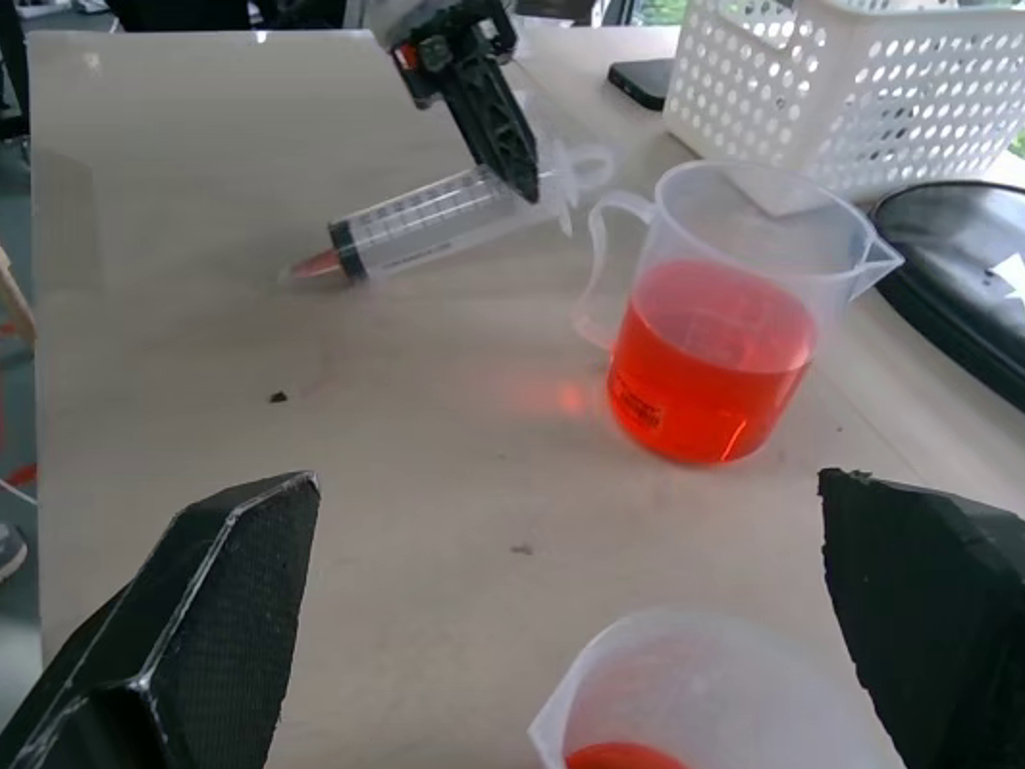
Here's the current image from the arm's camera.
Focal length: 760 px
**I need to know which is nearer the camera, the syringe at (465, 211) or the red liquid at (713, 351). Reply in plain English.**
Checking the syringe at (465, 211) against the red liquid at (713, 351), the one with less depth is the red liquid.

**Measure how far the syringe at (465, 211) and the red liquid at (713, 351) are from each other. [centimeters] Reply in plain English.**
distance from the syringe at (465, 211) to the red liquid at (713, 351) is roughly 15.6 centimeters

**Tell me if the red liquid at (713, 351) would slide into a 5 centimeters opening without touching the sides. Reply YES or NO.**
NO

